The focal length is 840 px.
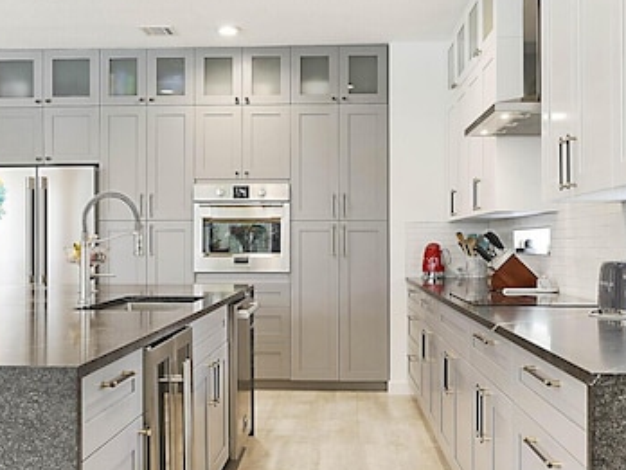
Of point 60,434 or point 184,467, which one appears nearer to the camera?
point 60,434

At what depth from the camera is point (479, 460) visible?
298 centimetres

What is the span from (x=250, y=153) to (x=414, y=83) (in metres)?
1.34

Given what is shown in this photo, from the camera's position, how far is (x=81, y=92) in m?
6.43

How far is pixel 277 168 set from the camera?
632cm

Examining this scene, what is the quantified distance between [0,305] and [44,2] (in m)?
2.59

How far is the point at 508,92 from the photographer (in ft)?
12.9

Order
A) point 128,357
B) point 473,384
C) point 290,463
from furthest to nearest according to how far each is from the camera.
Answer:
point 290,463, point 473,384, point 128,357

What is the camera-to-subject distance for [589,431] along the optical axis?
1612mm

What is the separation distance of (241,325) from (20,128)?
10.2 feet

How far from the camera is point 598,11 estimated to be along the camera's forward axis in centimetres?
248

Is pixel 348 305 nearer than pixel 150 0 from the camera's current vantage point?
No

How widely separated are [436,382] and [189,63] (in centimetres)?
328

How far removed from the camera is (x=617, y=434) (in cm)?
159

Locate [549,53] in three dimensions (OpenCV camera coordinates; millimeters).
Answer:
(867, -665, 3064)

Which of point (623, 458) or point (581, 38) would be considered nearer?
point (623, 458)

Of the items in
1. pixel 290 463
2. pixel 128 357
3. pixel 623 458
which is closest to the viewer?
pixel 623 458

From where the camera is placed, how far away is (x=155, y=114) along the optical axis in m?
6.38

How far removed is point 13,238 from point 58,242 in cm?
34

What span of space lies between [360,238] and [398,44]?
1.47m

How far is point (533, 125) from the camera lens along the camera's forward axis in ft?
13.9

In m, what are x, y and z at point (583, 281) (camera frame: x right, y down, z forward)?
(1.29, 0.22, 3.96)

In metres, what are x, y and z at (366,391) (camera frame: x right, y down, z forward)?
(0.40, 1.17, 6.24)
